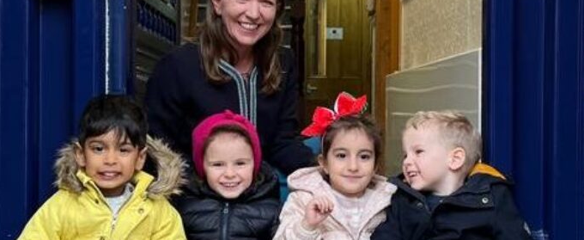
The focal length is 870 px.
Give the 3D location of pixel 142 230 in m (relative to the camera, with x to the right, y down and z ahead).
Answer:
(-0.39, 0.29, 2.25)

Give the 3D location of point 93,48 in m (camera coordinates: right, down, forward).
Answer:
(-0.56, -0.20, 2.46)

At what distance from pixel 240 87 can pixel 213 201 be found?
409 mm

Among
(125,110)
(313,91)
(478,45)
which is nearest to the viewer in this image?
(125,110)

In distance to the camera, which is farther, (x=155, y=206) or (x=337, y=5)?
(x=337, y=5)

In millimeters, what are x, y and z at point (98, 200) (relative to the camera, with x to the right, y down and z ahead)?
(-496, 207, 2228)

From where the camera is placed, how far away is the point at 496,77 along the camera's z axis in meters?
2.51

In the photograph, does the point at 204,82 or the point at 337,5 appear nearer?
the point at 204,82

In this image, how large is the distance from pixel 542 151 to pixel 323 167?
67 cm

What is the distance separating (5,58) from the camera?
95.9 inches

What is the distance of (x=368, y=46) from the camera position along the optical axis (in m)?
10.6

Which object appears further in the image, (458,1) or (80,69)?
(458,1)

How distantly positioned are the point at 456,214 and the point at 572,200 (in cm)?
43

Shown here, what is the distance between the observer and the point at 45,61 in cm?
251

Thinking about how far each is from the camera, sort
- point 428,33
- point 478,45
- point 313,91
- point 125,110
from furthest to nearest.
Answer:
point 313,91 → point 428,33 → point 478,45 → point 125,110

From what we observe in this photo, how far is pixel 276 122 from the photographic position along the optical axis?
9.00 feet

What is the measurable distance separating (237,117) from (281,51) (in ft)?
1.41

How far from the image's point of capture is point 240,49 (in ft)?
8.73

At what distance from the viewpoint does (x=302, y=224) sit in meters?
2.20

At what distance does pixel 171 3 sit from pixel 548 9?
2.01 m

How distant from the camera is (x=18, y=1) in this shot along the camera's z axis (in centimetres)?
243

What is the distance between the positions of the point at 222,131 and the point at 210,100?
249 mm

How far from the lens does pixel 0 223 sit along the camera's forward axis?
242 centimetres
